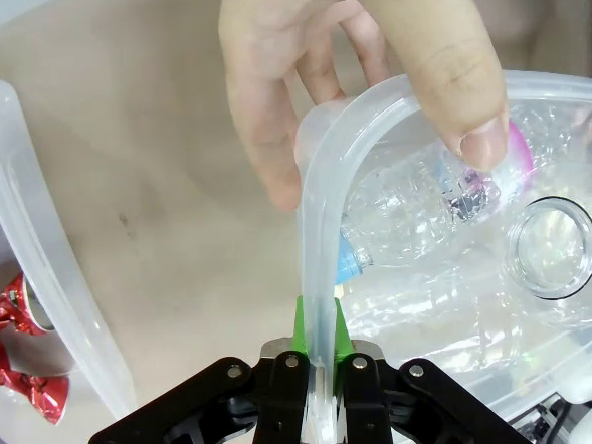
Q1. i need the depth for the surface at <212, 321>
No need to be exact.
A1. 31 cm

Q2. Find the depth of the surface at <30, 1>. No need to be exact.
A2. 17 cm

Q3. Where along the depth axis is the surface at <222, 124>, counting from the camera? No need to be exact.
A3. 25 cm

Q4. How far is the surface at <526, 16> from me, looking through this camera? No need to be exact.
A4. 27 cm

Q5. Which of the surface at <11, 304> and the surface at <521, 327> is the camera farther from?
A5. the surface at <521, 327>

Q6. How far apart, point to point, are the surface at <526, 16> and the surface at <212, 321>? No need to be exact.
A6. 43 cm

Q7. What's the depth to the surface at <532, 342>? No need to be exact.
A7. 27 cm

